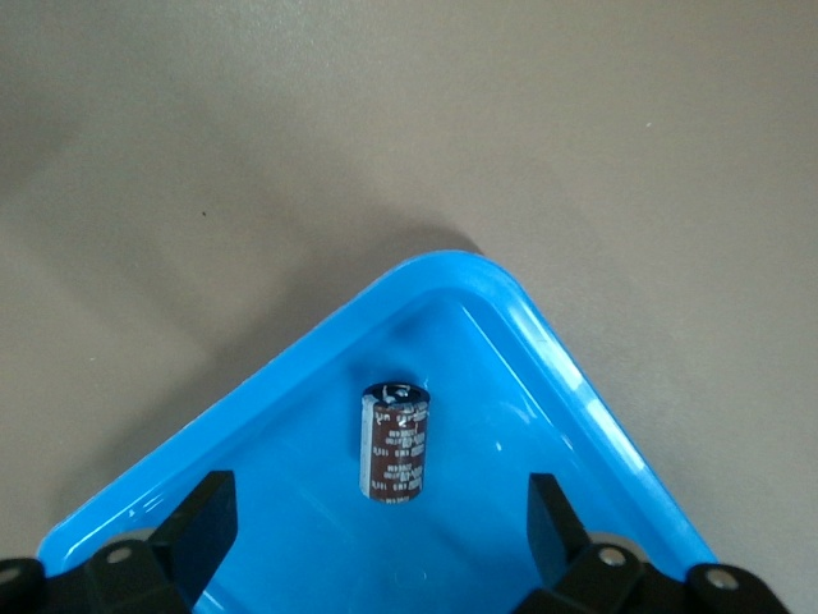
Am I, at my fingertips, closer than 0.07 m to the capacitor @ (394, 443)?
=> Yes.
